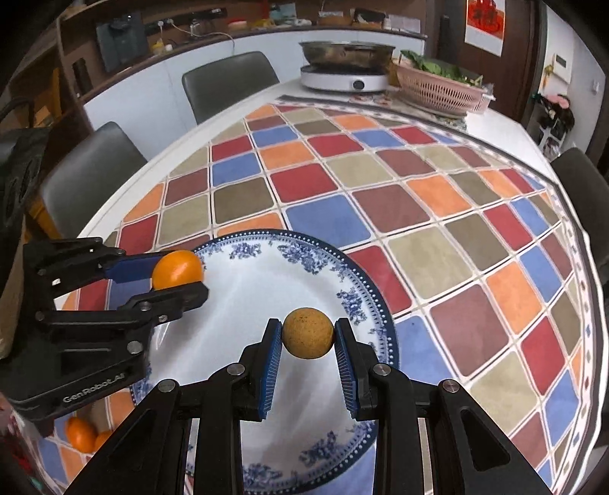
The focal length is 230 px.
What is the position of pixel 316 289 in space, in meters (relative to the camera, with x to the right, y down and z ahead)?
(0.006, 0.021, 0.183)

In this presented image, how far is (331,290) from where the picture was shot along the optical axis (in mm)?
180

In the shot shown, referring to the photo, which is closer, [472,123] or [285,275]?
[285,275]

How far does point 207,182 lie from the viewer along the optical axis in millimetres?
289

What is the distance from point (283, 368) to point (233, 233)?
0.129 meters

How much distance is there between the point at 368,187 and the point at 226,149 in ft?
0.801

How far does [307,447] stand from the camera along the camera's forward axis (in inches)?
4.58

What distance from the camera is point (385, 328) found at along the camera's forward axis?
15.3 cm

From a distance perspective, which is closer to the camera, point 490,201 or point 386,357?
point 386,357

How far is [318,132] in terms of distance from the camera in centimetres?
34.8

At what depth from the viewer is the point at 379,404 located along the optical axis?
0.207 ft

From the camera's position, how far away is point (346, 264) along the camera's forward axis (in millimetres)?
185

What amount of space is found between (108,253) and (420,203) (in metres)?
0.296

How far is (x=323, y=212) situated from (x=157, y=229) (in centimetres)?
20.5

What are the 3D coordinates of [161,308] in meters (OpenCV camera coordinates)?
(-0.077, 0.024, 0.105)

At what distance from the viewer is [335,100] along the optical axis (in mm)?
453

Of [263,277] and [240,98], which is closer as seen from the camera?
[263,277]
